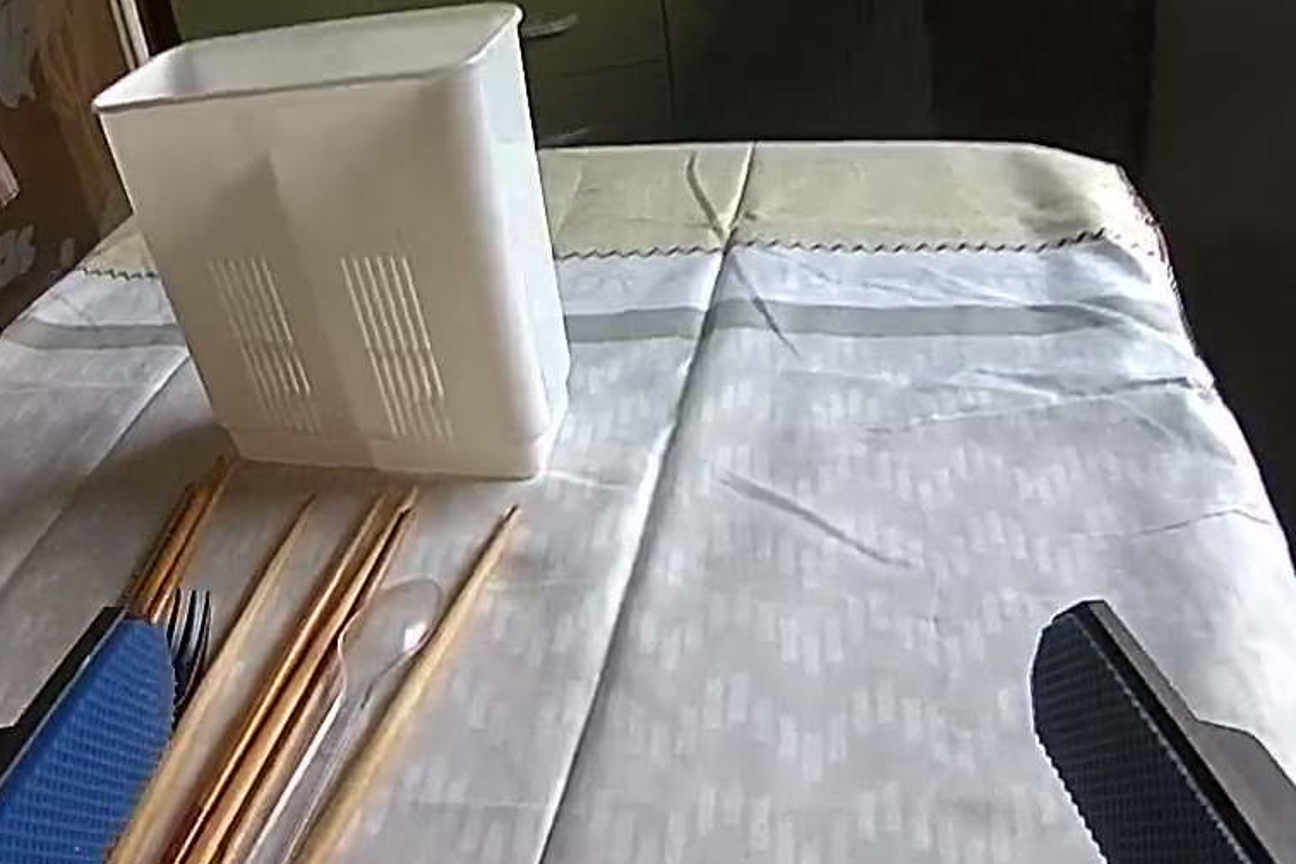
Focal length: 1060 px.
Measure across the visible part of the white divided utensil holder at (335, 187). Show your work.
Real span ≈ 16.3 cm
Edge pixels: (302, 25), (365, 467)
Span in the image = √((365 − 302)² + (467 − 25)²) = 446 px
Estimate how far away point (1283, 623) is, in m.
0.27
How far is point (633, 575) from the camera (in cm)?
33.2
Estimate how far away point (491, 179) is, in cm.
31.5
